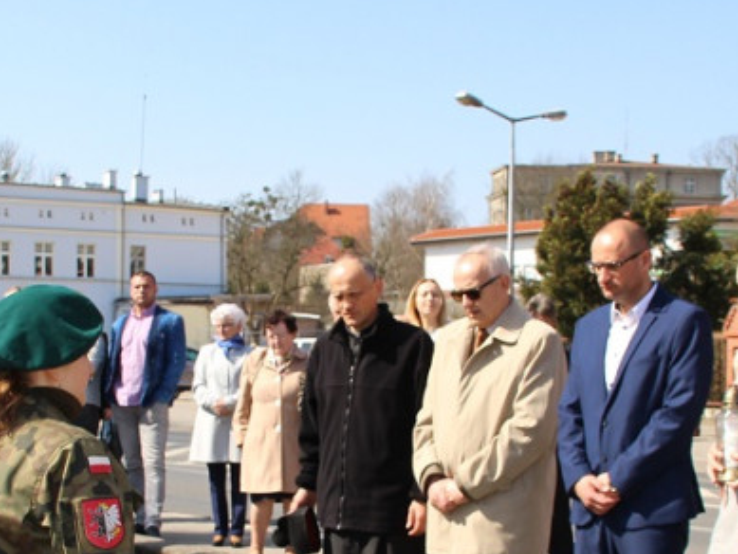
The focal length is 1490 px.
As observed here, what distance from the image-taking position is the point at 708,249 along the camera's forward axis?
38997 mm

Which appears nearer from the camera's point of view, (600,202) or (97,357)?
(97,357)

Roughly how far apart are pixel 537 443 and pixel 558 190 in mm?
37314

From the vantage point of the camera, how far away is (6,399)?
337 centimetres

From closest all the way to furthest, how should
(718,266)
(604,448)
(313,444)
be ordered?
(604,448)
(313,444)
(718,266)

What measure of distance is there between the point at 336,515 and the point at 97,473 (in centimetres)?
314

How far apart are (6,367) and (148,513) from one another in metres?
9.31

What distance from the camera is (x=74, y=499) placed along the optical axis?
3.17 m

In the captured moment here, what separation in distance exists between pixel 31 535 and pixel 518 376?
2891 millimetres

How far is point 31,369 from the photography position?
3380 millimetres

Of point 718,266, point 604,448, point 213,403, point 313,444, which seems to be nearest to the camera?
point 604,448

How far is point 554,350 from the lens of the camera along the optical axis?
585cm

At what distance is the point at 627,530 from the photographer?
207 inches

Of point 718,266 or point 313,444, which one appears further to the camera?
point 718,266

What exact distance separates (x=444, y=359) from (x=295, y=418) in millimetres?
4020

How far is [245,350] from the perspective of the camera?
38.4 feet

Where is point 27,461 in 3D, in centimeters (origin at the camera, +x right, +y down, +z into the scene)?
(-75, 41, 323)

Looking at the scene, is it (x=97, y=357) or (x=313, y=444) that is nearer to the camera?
(x=313, y=444)

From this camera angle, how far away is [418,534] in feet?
20.1

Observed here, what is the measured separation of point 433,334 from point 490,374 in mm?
1213

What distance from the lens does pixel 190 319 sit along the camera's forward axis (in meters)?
67.0

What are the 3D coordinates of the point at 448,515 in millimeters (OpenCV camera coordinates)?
(315, 943, 5835)

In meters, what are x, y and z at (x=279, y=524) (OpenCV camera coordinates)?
(-0.55, 1.52, 9.03)
